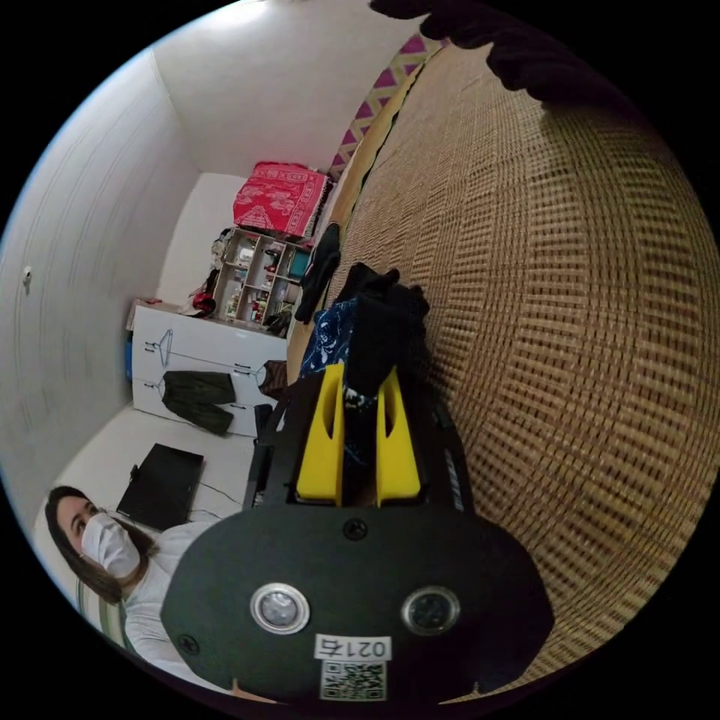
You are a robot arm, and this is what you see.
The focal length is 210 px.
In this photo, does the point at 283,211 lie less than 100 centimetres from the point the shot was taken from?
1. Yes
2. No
2
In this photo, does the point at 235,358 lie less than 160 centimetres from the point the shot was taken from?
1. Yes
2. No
2
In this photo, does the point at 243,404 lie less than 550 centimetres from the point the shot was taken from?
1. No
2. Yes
2
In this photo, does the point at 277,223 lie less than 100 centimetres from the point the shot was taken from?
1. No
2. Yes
1
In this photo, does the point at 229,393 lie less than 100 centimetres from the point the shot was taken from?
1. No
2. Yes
1
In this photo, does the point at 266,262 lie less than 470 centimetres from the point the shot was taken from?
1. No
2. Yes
2
